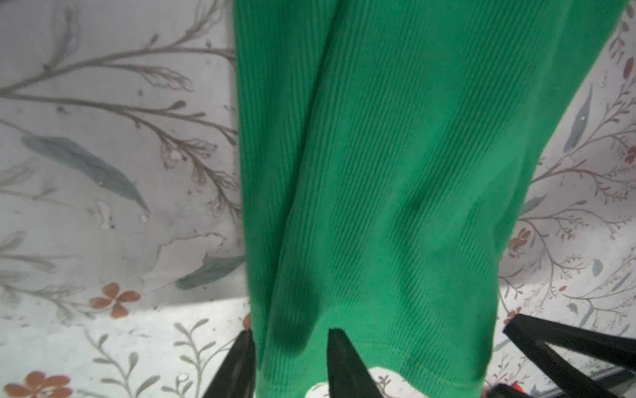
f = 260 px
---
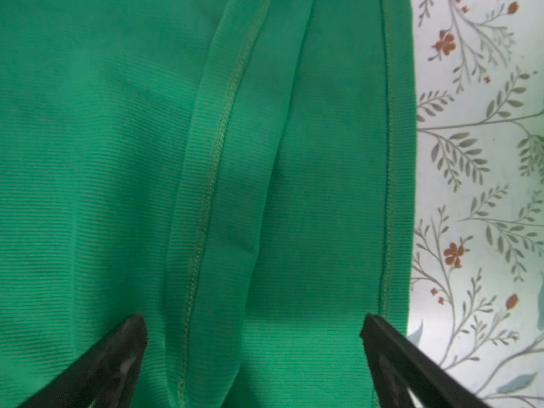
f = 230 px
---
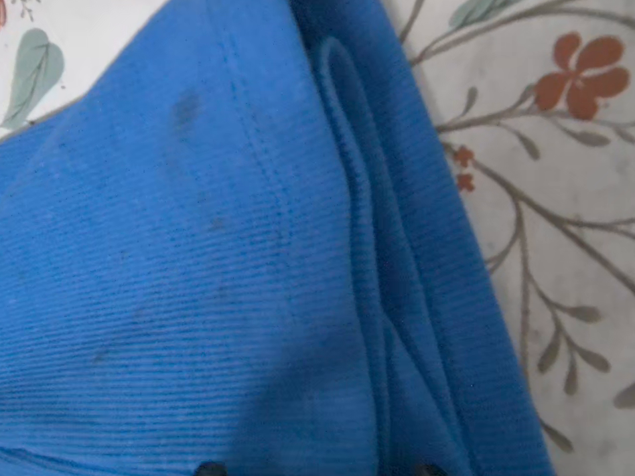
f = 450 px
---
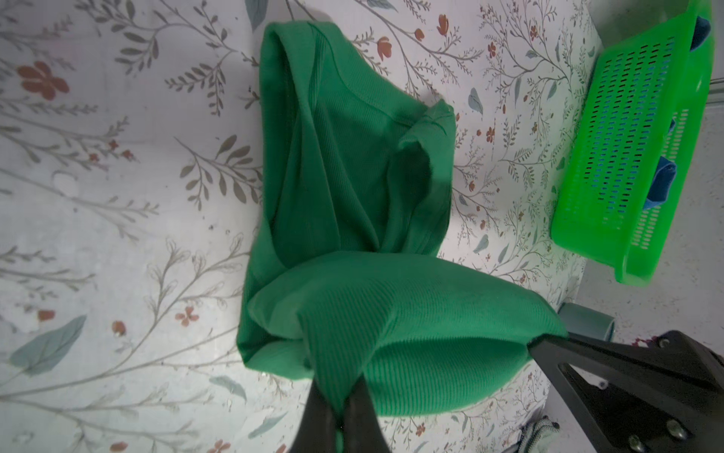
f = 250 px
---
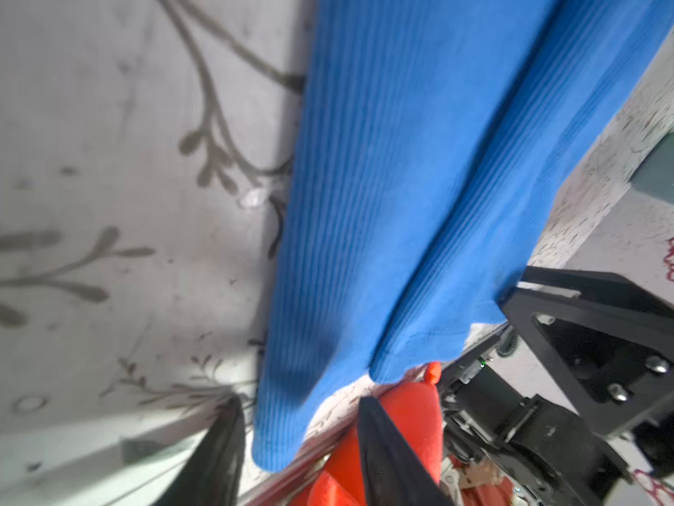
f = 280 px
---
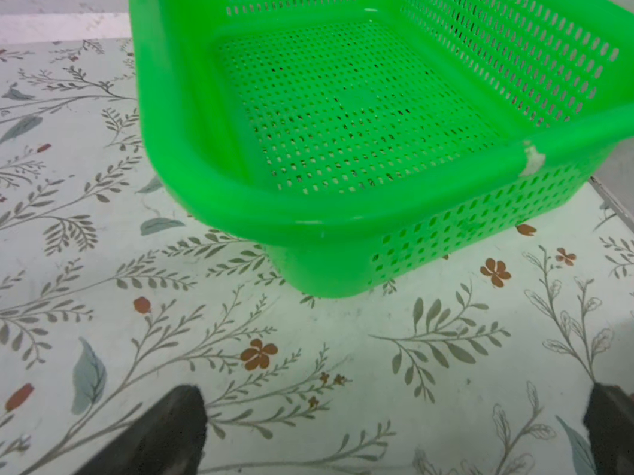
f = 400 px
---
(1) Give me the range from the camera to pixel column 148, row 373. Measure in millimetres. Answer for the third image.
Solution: 115 mm
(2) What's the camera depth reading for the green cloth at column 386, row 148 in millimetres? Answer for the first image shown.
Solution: 93 mm
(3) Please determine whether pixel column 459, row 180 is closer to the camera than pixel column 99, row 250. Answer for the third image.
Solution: yes
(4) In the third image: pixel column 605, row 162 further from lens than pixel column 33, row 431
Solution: no
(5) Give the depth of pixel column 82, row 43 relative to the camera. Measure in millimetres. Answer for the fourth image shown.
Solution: 116 mm
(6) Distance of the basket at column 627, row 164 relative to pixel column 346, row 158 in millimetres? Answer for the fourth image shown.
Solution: 418 mm
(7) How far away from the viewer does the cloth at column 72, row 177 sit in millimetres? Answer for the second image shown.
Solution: 92 mm
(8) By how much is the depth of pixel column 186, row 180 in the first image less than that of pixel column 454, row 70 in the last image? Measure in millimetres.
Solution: 244 mm
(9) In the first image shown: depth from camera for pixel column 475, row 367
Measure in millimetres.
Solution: 132 mm
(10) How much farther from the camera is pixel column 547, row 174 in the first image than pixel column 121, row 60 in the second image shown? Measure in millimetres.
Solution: 65 mm
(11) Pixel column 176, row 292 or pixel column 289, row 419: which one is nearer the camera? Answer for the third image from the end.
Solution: pixel column 176, row 292
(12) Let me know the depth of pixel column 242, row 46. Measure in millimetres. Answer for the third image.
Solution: 93 mm
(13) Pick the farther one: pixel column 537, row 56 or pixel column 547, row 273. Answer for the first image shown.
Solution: pixel column 547, row 273
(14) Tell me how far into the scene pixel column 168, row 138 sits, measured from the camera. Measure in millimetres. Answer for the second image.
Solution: 99 mm
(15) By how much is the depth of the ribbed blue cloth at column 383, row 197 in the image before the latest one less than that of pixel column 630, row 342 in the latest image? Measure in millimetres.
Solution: 114 mm
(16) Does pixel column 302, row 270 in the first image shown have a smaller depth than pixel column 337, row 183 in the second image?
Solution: yes
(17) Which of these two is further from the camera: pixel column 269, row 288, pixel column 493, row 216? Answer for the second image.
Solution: pixel column 493, row 216
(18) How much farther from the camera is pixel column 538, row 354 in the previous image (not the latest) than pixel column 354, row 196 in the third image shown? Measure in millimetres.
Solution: 84 mm
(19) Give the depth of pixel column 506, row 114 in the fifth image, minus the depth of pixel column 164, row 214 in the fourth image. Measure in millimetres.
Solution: -63 mm
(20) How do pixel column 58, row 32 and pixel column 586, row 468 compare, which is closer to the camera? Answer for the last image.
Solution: pixel column 586, row 468
